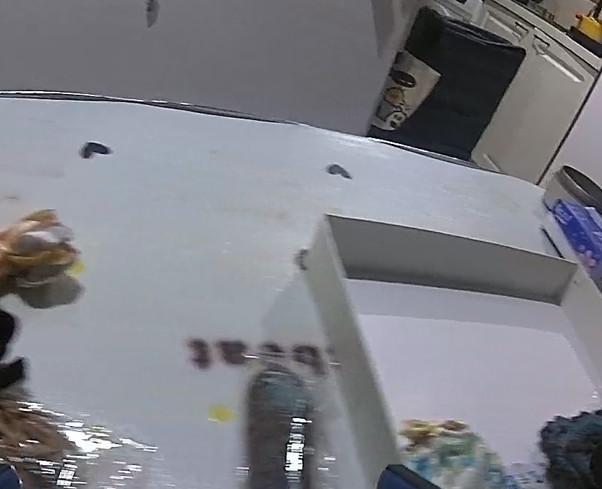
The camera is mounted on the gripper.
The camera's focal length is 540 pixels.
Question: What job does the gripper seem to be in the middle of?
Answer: Probably sorting small soft items into a box

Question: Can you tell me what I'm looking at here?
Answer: A white tabletop with an open white box holding some bunched-up fabric-like items, other crumpled and plastic-wrapped items around it, and a dark chair and cabinets in the background.

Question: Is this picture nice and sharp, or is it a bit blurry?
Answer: A bit blurry, with some glare

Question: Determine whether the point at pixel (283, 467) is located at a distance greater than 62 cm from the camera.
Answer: no

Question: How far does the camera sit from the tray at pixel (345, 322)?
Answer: 36.0 cm

